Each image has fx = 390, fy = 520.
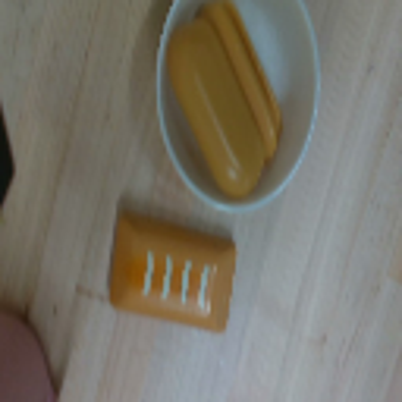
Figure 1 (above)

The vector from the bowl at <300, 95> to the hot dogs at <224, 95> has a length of 7 cm.
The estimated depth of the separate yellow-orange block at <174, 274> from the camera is 29 cm.
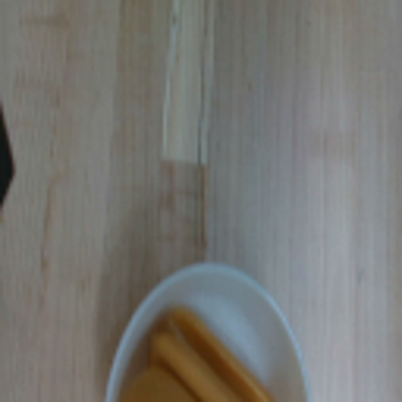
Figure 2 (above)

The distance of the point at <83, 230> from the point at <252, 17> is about 19 cm.
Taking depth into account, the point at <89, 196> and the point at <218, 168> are 10 cm apart.
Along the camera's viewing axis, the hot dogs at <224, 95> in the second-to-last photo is 27 cm out.
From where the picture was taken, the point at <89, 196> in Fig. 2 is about 30 cm away.
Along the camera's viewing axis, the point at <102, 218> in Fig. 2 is 30 cm out.
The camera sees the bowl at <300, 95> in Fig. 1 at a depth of 30 cm.
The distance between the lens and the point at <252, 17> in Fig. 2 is 32 cm.
